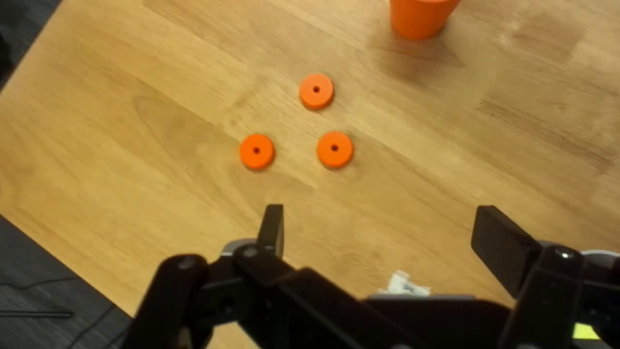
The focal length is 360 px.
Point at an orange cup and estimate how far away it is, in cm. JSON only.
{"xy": [418, 16], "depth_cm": 32.2}
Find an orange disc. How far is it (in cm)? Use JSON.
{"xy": [317, 86], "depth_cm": 37.4}
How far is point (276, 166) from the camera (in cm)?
37.9
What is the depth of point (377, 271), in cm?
35.2
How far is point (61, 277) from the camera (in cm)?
125.6
